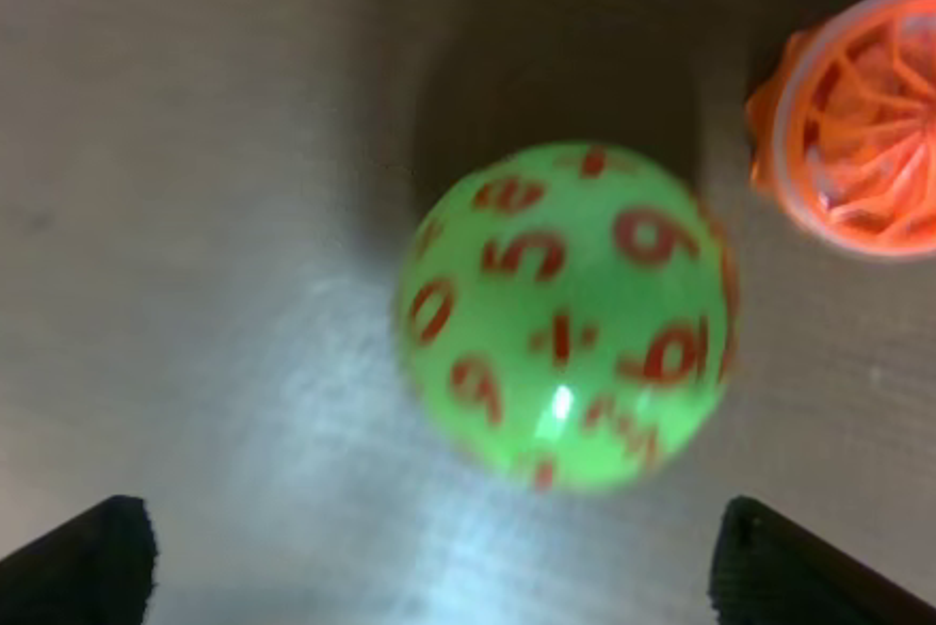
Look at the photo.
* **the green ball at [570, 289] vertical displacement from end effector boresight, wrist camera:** Up by 3 cm
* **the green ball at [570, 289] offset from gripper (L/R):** Right by 2 cm
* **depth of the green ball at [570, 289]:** 11 cm
